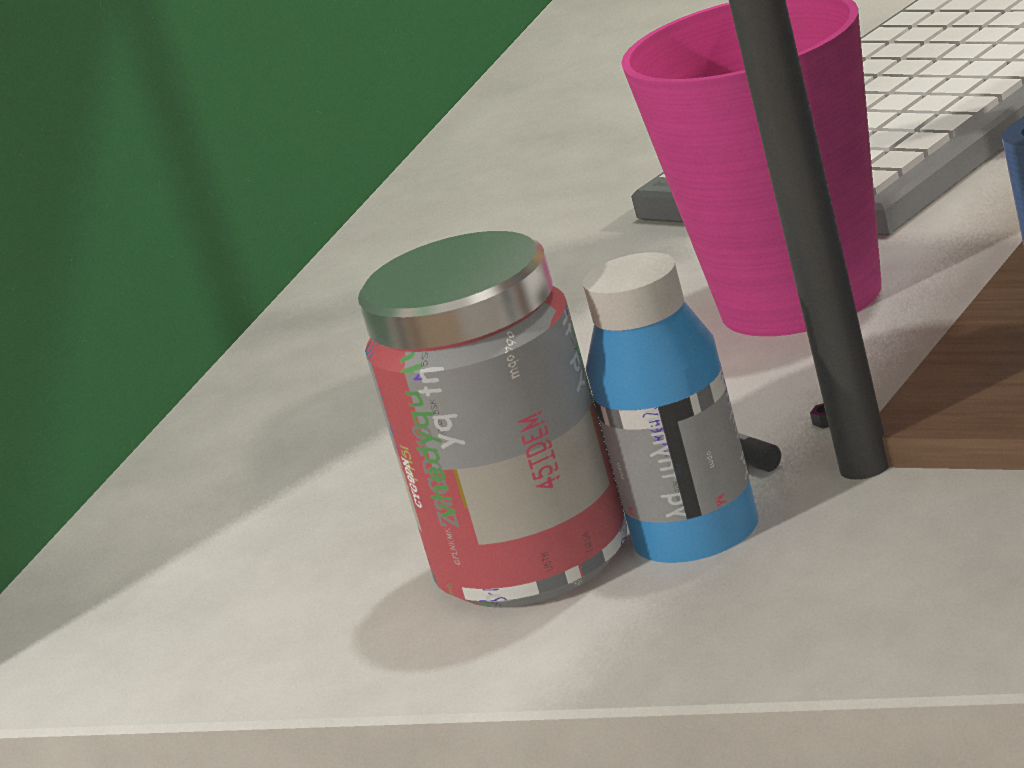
What's the depth of the bottle located at (665, 413) in this frame?
Options: 0.911m | 0.362m | 0.574m
0.911m
What's the depth of the point at (698, 229) in this frame?
Options: 1.071m | 0.562m | 0.155m | 0.295m
1.071m
What's the depth of the point at (535, 632) in this frame?
Options: 1.746m | 0.480m | 0.252m | 0.916m
0.916m
